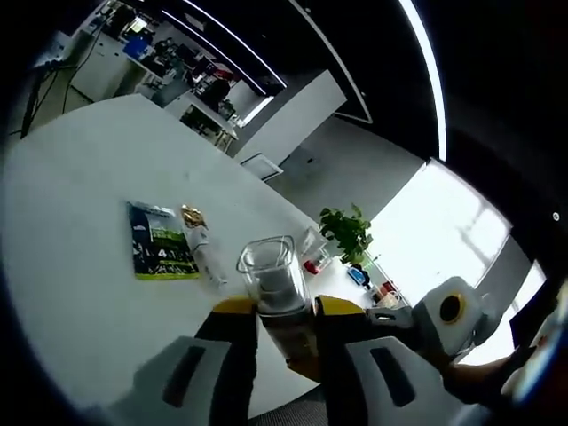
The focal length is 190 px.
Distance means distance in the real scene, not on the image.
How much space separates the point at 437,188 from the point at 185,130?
2.94 metres

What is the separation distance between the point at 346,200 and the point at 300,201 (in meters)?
0.87

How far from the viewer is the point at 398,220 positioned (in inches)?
90.43

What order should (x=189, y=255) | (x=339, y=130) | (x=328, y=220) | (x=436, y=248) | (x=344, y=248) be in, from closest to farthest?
(x=189, y=255) < (x=344, y=248) < (x=328, y=220) < (x=436, y=248) < (x=339, y=130)

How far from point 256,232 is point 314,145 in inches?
136.52

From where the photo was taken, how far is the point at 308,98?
2.62 m

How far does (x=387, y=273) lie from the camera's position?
2125 millimetres

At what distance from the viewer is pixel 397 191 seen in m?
2.44

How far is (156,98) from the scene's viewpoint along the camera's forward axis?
4.373 feet

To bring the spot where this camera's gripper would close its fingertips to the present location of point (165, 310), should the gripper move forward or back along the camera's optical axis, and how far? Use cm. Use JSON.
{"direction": "forward", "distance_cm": 6.1}

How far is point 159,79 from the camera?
137.2cm

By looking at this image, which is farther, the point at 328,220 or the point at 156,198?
the point at 328,220

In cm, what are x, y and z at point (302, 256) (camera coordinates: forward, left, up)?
(32.9, -2.5, -8.0)

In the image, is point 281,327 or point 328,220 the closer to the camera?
point 281,327

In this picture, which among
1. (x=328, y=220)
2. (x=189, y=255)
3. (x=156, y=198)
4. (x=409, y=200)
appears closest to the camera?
(x=189, y=255)

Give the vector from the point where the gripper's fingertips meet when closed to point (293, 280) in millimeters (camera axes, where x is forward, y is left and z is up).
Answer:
(-38, -5, 17)

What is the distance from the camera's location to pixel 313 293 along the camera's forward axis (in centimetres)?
57.6

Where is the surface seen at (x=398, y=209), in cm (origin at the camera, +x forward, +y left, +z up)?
(234.2, -158.3, 3.4)

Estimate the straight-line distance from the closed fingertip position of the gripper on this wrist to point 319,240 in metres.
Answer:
0.21

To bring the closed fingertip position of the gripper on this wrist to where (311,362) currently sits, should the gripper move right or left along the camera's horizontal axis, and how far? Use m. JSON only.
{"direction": "right", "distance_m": 0.018}

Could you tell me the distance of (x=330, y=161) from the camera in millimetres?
3332

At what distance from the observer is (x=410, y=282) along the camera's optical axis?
1.87 metres

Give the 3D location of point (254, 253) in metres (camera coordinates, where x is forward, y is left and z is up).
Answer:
(0.094, 0.017, -0.021)

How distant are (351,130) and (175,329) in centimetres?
391.6

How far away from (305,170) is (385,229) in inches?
74.26

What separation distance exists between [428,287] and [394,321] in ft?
7.79

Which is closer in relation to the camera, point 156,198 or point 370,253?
point 156,198
